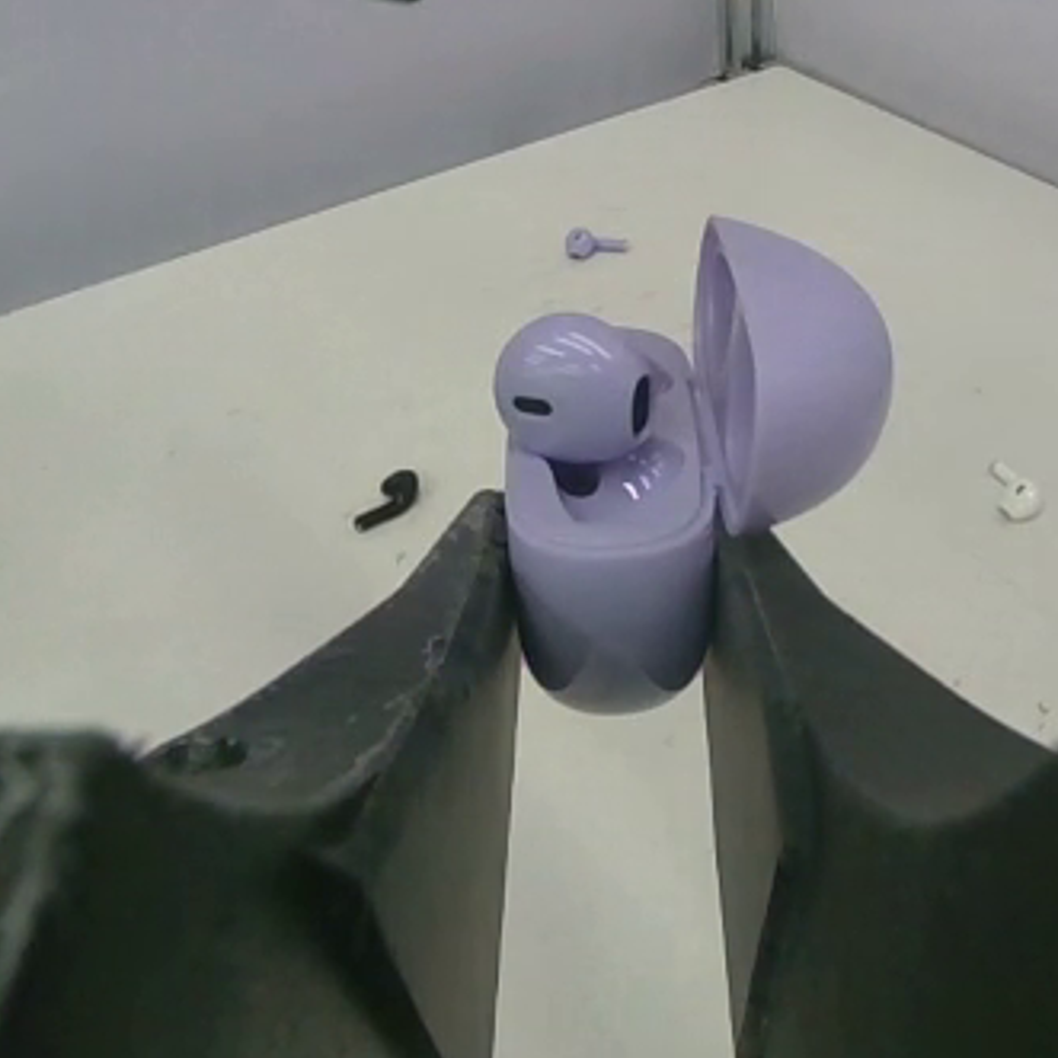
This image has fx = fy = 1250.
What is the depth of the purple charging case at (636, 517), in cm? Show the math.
True size ~ 4.9 cm
Opposite edges: (526, 656), (836, 266)
Size in pixels = sqrt((836 - 526)**2 + (656 - 266)**2) = 498 px
Depth = focal length * true size / size in pixels = 1250 * 4.9 / 498 = 12.3 cm
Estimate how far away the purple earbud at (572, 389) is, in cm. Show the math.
True size ~ 1.6 cm
Opposite edges: (497, 389), (653, 389)
Size in pixels = 653 - 497 = 156 px
Depth = focal length * true size / size in pixels = 1250 * 1.6 / 156 = 12.8 cm
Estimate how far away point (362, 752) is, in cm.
7.6
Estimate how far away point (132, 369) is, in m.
0.589
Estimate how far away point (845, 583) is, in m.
0.453
